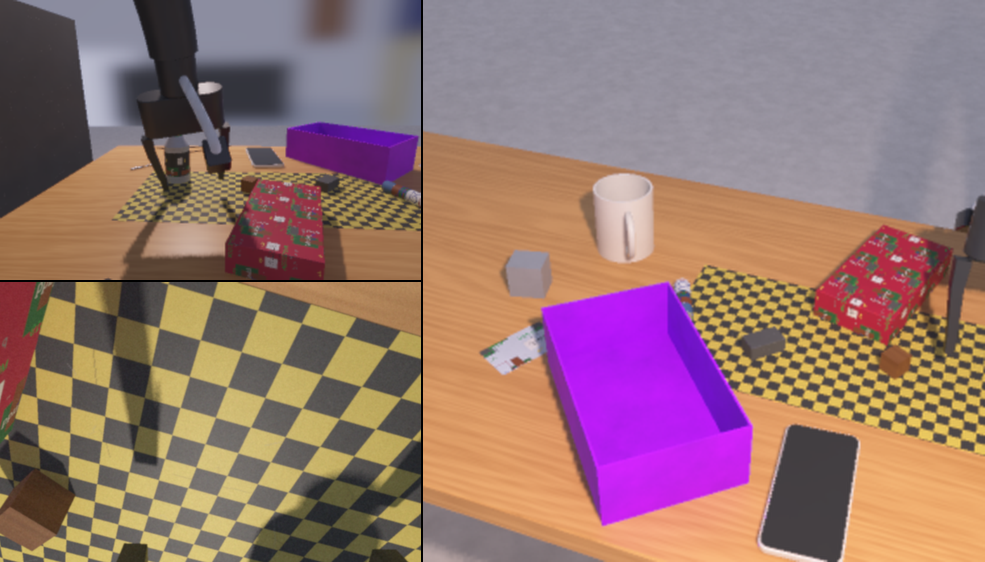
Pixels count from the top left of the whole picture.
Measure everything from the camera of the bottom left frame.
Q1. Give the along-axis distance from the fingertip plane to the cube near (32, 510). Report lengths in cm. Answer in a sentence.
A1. Along the tool axis, the cube near (32, 510) sits beyond the tool tip by 1.3 cm.

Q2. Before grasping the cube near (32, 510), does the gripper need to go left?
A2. yes

